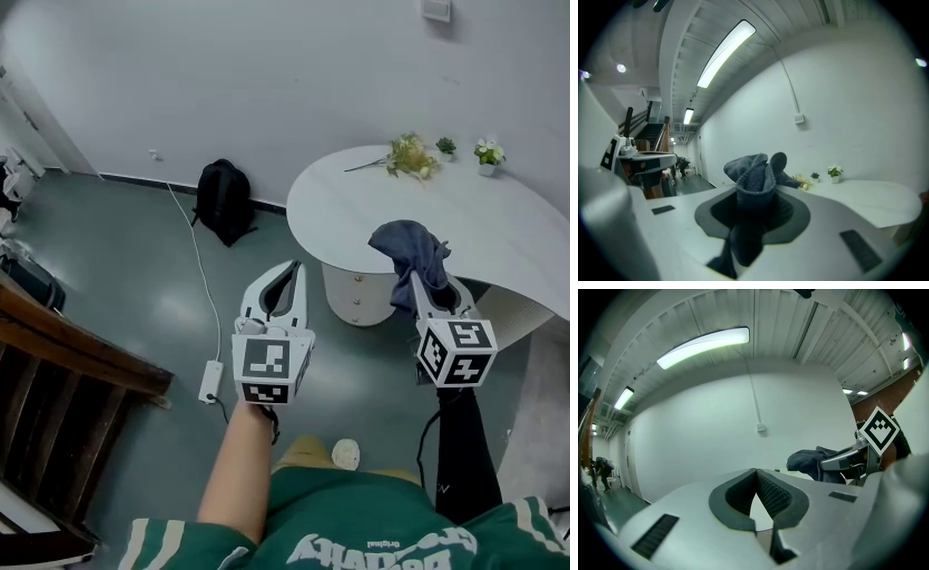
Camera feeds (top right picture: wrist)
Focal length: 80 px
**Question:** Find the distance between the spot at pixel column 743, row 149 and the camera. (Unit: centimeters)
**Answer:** 126.1 cm

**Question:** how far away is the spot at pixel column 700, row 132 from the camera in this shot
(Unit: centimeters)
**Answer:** 308.0 cm

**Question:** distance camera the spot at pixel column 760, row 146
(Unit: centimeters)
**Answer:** 104.2 cm

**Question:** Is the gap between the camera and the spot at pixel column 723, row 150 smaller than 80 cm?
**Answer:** nope

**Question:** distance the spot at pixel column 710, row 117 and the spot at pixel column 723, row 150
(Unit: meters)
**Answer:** 1.202 m

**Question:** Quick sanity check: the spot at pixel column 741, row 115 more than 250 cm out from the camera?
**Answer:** nope

